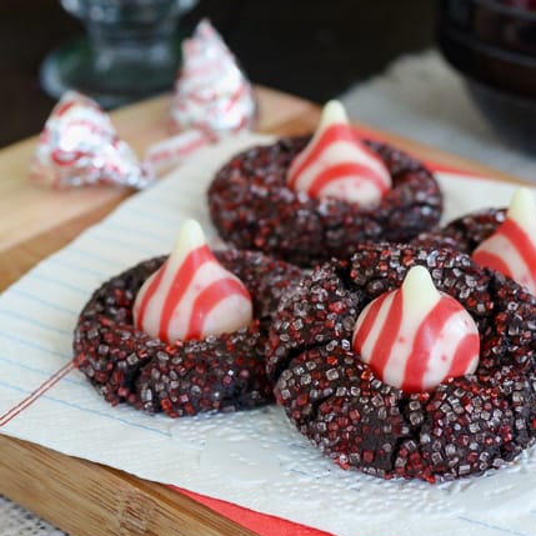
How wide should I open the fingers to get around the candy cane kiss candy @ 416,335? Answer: about 2.5 cm
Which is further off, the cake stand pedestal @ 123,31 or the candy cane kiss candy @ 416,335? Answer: the cake stand pedestal
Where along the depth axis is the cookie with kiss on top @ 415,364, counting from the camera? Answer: about 45.7 cm
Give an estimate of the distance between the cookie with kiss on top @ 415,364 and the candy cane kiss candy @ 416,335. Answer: about 0.6 cm
